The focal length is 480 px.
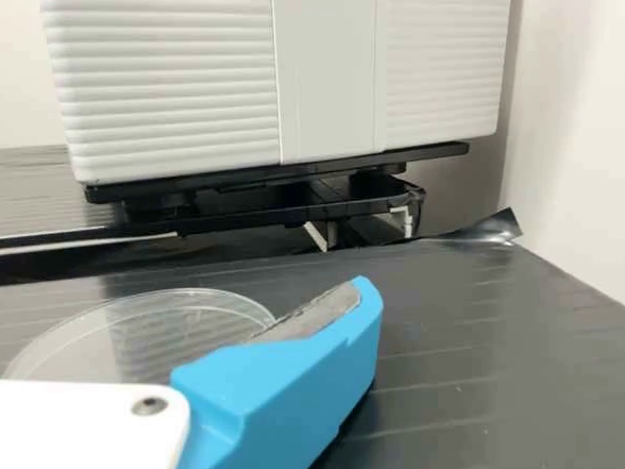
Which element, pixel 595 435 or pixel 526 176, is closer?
pixel 595 435

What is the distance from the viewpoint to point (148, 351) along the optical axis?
18.2 centimetres

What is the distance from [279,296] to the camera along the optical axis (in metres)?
0.221

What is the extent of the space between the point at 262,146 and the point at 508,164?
24.5 centimetres

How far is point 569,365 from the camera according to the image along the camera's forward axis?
0.530ft

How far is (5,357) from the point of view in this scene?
17.6 centimetres

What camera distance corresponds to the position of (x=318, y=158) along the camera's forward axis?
33.9cm

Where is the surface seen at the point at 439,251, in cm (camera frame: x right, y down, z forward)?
(6.9, 0.9, 26.3)

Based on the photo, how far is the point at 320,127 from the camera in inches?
12.98

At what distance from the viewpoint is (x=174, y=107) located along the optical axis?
0.286 m

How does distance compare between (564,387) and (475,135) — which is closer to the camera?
(564,387)

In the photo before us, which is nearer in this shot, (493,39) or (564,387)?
(564,387)

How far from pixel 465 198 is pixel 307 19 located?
0.279m

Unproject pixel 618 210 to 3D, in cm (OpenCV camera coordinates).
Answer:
(22.2, -1.8, 35.6)

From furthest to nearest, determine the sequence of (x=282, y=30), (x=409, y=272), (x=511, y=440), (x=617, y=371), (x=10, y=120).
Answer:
(x=10, y=120), (x=282, y=30), (x=409, y=272), (x=617, y=371), (x=511, y=440)

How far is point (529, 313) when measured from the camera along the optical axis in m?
0.195

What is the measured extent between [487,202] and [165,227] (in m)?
0.306

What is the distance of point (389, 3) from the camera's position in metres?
0.322

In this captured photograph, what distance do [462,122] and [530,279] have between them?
203 mm

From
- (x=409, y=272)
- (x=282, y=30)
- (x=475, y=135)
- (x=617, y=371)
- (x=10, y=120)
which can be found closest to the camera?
(x=617, y=371)

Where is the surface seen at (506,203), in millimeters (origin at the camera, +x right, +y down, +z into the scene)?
(180, -29, 452)

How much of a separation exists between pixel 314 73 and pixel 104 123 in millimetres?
134

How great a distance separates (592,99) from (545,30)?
0.066m
